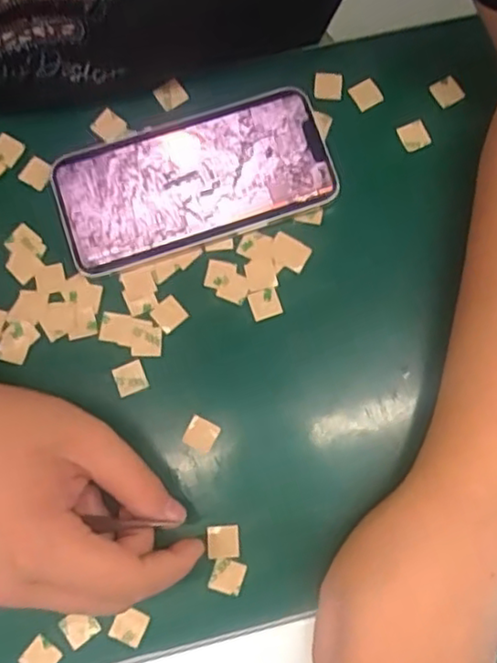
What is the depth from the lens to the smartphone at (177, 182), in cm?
35.2
